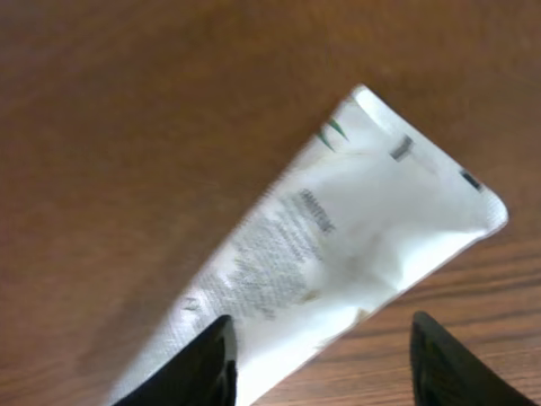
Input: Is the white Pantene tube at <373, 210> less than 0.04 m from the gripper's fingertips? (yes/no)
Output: no
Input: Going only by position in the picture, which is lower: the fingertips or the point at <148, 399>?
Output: the point at <148, 399>
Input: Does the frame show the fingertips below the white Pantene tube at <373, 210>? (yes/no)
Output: yes
